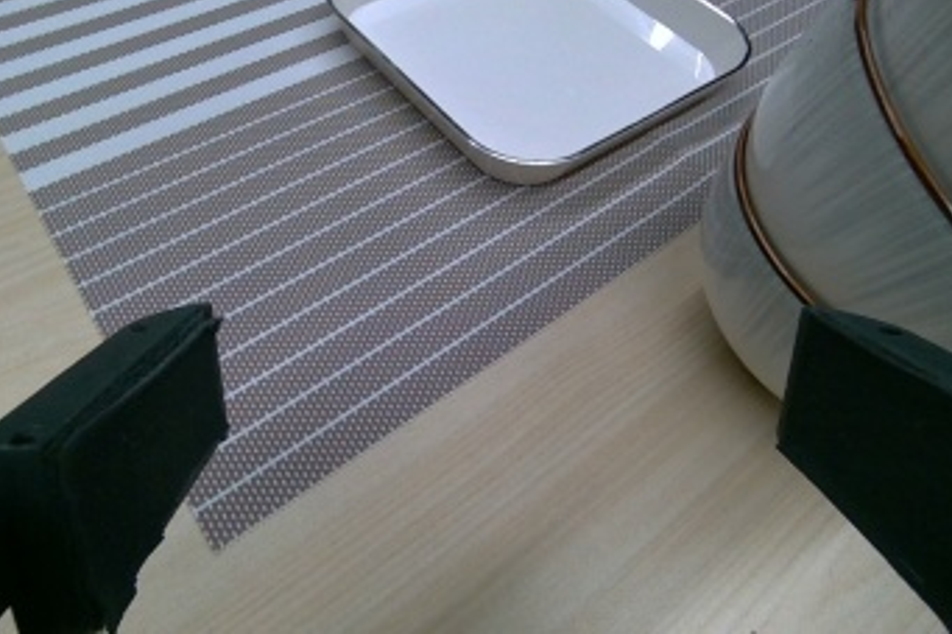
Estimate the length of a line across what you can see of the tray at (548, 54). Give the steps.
Real size: about 15.7 cm
Edge pixels: (386, 74), (730, 74)
Size in pixels = 730 - 386 = 344 px
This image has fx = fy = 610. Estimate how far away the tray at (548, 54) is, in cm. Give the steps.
Distance = focal length * real size / size in pixels = 610 * 15.7 / 344 = 27.8 cm
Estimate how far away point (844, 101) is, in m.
0.124
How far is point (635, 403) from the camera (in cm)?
19.2
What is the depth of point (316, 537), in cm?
16.5
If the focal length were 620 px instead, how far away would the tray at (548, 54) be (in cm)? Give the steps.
Distance = focal length * real size / size in pixels = 620 * 15.7 / 344 = 28.3 cm
